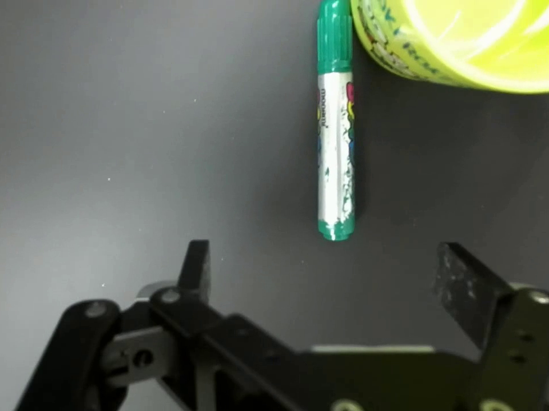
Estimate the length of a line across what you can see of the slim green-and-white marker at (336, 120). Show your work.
Actual size ≈ 1.7 cm
Opposite edges: (318, 120), (354, 120)
Size in the image = 354 − 318 = 36 px
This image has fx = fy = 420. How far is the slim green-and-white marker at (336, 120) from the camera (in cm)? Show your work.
Depth = focal length × actual size ÷ size in the image = 420 × 1.7 ÷ 36 = 19.8 cm
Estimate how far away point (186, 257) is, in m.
0.140
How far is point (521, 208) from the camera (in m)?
0.232
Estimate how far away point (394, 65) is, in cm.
18.2
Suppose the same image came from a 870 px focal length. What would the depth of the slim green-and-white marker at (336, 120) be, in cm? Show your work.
Depth = focal length × actual size ÷ size in the image = 870 × 1.7 ÷ 36 = 41.1 cm
